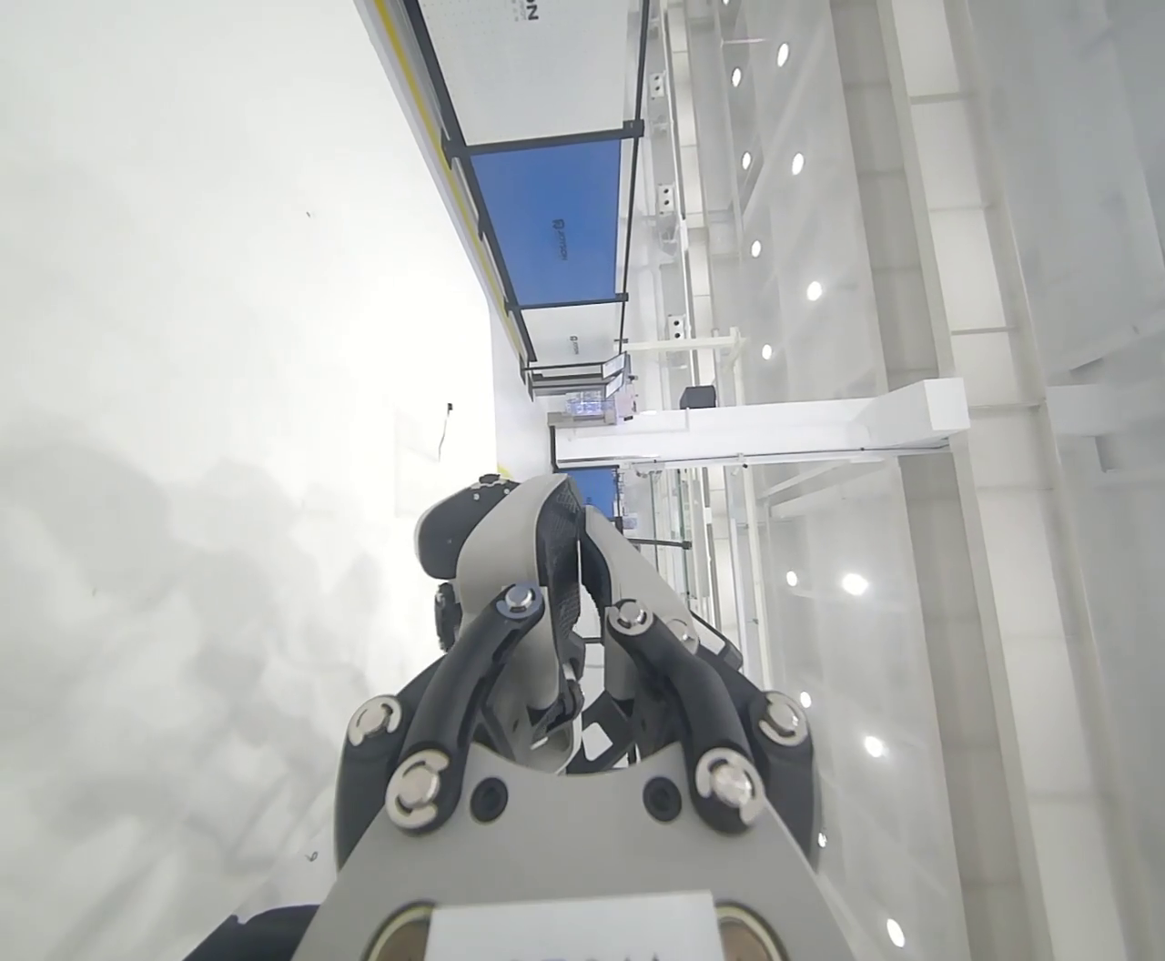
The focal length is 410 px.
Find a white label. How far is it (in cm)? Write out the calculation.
Location: (653, 925)
Endpoints: (430, 926), (716, 926)
Apparent size = 716 - 430 = 286 px
True size: about 3.3 cm
Depth = focal length * true size / apparent size = 410 * 3.3 / 286 = 4.7 cm
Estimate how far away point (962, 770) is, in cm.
255.6
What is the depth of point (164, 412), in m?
0.16
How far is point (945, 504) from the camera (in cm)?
279.2
